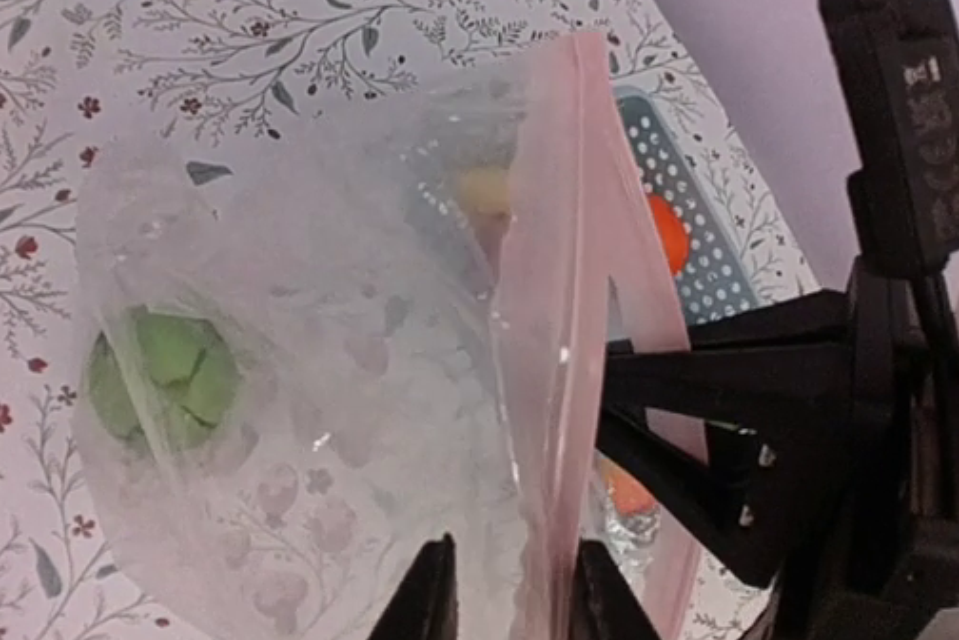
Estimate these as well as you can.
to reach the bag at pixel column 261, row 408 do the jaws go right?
no
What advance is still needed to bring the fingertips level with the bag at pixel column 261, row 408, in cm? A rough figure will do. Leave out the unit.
19
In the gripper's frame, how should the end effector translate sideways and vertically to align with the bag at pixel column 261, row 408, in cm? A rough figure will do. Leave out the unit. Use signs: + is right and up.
[-13, -13]
